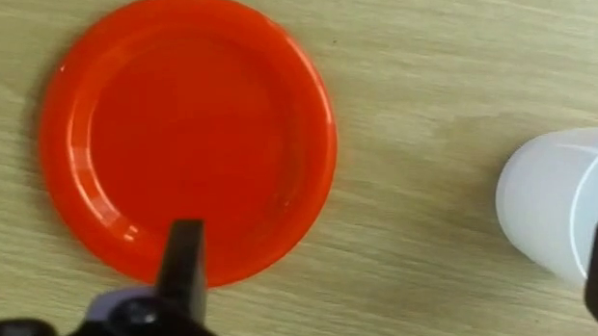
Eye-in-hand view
The distance from the camera to the spot at pixel (43, 53) comes out to 33 cm.
As far as I can tell, the spot at pixel (450, 140) is 35 cm from the camera.
The distance from the spot at pixel (508, 225) to the spot at pixel (43, 53) is 23 cm.
The 3D distance between the spot at pixel (201, 60) and the spot at pixel (245, 171) comes to 6 cm.
The real-world distance between the spot at pixel (567, 244) and the spot at pixel (450, 140) is approximately 9 cm.
Depth-wise, of the spot at pixel (567, 244) and the spot at pixel (536, 76), the nearer is the spot at pixel (567, 244).
The spot at pixel (201, 60) is at a depth of 33 cm.
From where the picture was taken, the spot at pixel (508, 225) is about 33 cm away.
